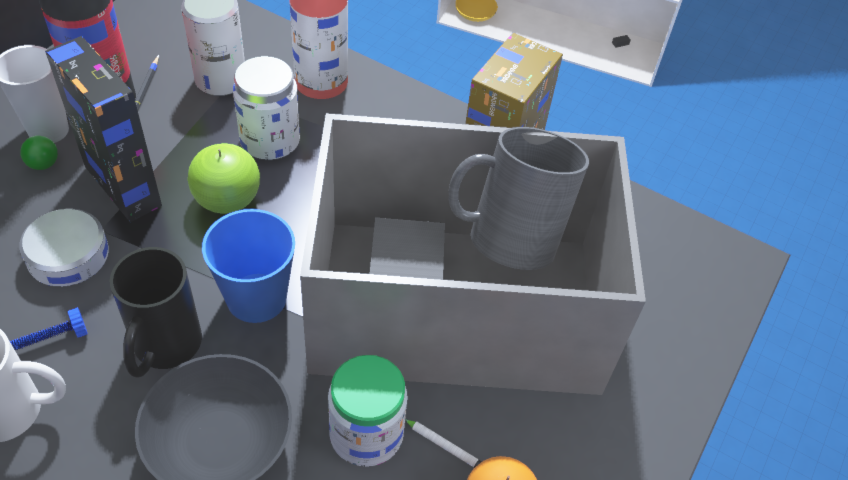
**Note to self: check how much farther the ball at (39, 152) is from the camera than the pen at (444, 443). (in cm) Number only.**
15.9

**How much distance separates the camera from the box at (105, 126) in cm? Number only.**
88.5

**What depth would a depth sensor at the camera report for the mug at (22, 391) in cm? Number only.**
81.2

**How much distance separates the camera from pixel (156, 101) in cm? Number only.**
112.2

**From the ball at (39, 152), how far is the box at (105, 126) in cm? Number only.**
17.6

